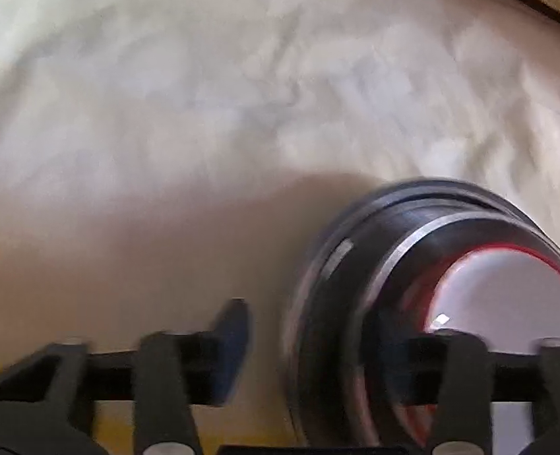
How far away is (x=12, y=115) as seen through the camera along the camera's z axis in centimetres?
19.1

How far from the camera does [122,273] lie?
7.37 inches

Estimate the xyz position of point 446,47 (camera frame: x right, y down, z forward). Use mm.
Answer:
(109, -118, 295)

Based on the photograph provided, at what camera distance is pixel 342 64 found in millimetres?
265

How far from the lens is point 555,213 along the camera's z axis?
273 millimetres

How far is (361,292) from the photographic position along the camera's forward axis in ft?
0.55

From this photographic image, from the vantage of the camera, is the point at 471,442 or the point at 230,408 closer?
the point at 471,442

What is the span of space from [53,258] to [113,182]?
0.04m

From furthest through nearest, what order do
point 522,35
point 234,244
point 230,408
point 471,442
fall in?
1. point 522,35
2. point 234,244
3. point 230,408
4. point 471,442

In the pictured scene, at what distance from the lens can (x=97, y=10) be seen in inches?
9.02

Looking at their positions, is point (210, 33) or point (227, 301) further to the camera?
point (210, 33)

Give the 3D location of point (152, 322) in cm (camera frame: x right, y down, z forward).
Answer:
(-5.0, 3.7, 18.5)

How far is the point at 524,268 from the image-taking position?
174mm

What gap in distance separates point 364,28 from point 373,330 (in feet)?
0.65

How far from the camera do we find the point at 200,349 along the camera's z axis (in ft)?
0.34

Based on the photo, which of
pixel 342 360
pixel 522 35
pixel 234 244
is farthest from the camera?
pixel 522 35

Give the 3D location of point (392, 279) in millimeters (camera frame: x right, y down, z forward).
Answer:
(38, 18, 167)

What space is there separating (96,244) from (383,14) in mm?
221

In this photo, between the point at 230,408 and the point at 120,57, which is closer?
the point at 230,408

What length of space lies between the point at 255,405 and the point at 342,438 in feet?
0.15

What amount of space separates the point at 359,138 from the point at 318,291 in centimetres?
10.1

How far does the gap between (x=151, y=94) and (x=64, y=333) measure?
0.381 ft

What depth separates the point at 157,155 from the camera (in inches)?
8.32
